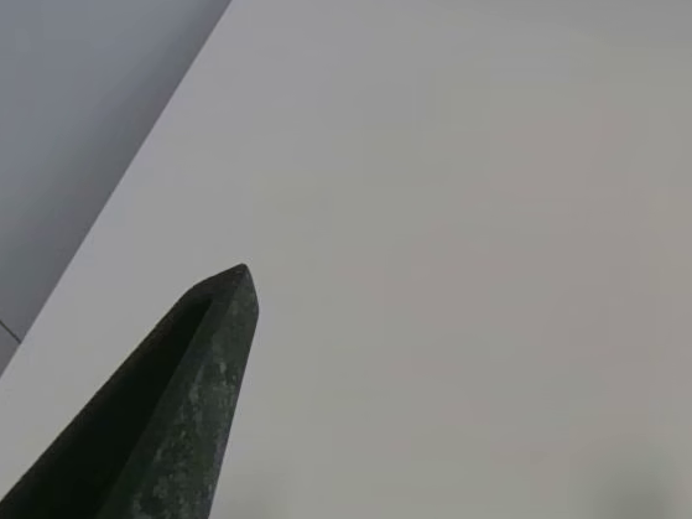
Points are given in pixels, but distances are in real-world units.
Give me the direct distance from pixel 523,219 to pixel 535,139.

about 0.049 metres

From the camera's point of view, which is nearer: pixel 318,372 or pixel 628,460?

pixel 628,460

Which of the two, pixel 0,145 or pixel 535,139, is further from the camera?

pixel 0,145

What is the distance between pixel 623,294 and pixel 0,145, measured point to point?

about 0.301 metres

